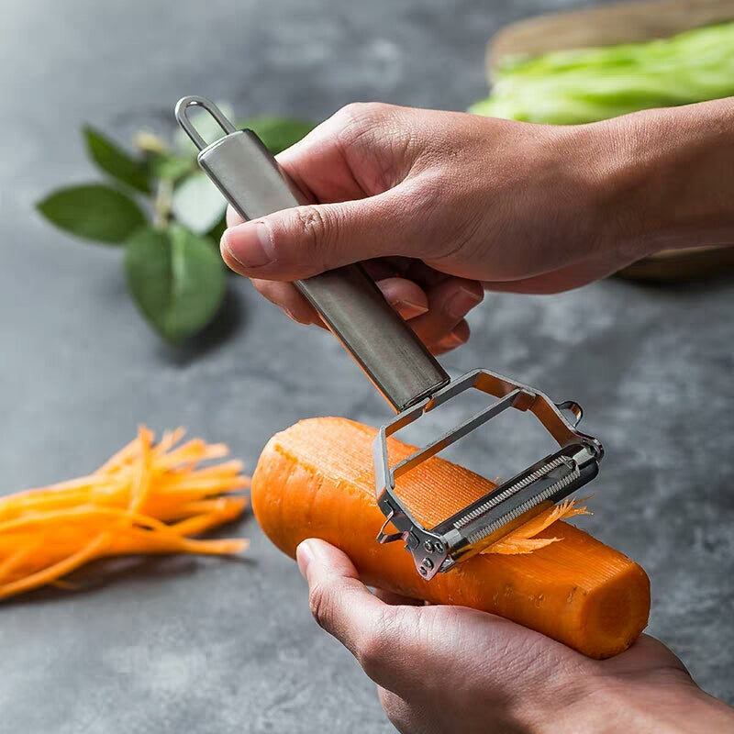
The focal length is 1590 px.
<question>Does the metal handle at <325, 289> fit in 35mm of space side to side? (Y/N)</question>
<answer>Y.</answer>
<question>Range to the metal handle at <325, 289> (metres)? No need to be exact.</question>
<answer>0.52m.</answer>
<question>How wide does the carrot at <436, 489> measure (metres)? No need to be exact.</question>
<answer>0.04m.</answer>
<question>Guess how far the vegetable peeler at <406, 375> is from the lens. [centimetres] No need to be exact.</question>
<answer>49cm.</answer>
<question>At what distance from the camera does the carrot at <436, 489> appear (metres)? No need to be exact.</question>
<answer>0.51m.</answer>
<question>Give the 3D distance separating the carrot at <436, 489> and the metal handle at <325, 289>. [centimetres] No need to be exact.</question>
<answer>7cm.</answer>
